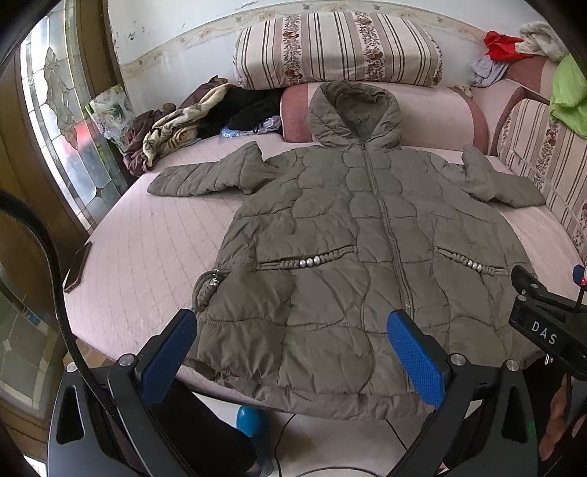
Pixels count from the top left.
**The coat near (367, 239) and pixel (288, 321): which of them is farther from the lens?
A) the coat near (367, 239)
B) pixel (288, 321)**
A) the coat near (367, 239)

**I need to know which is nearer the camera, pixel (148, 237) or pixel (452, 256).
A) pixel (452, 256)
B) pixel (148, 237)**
A) pixel (452, 256)

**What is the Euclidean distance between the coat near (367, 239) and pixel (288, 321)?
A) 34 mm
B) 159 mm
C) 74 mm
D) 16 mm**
B) 159 mm

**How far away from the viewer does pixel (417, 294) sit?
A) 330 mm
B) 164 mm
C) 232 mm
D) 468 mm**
C) 232 mm

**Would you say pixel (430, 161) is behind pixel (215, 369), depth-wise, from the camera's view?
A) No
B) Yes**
B) Yes

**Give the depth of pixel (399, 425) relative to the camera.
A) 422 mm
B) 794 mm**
A) 422 mm

